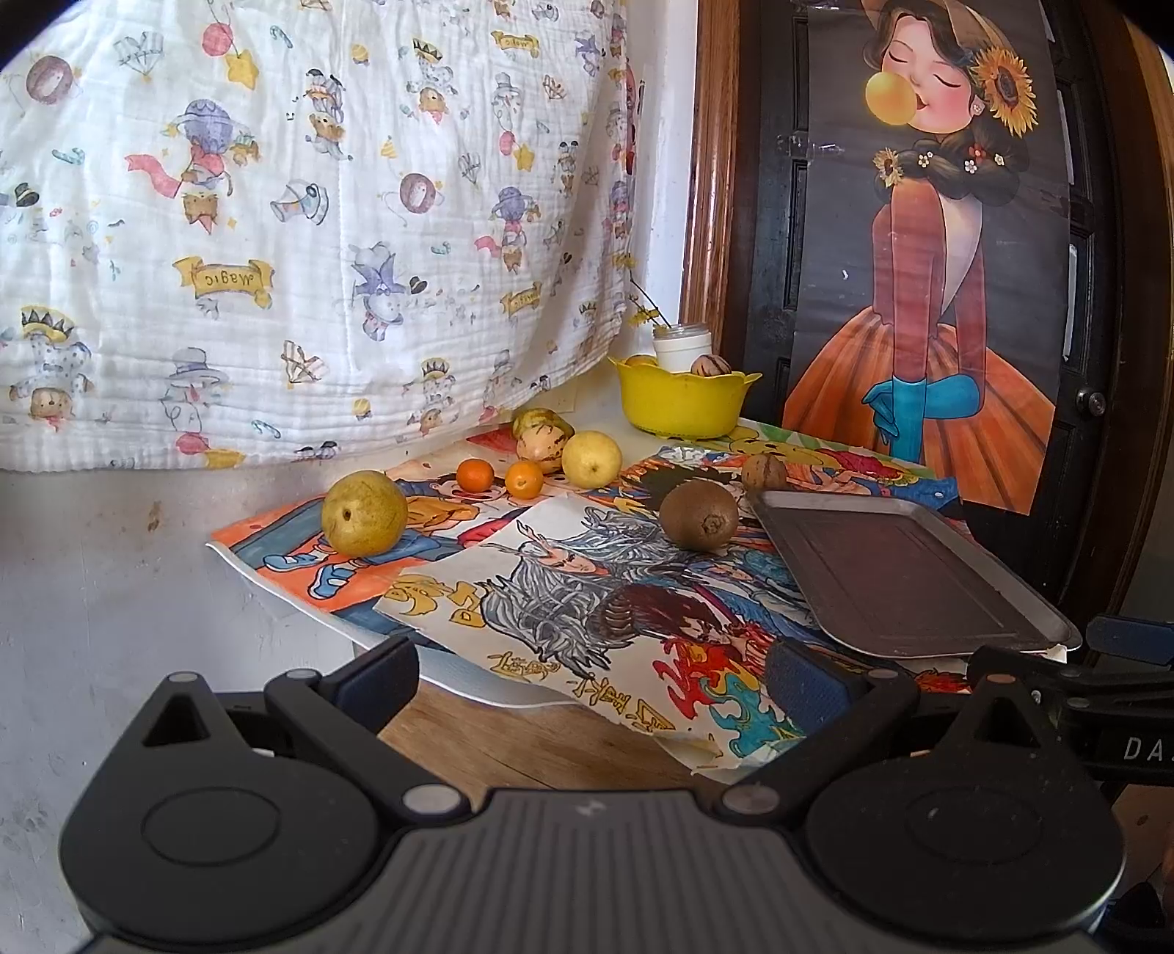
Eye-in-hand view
- the brown round fruit seen at 698,511 width across: 5.6 cm
- the yellow bowl distance from viewpoint: 70.6 cm
- farther object (the cloth seen at 287,230 | the grey metal tray): The grey metal tray
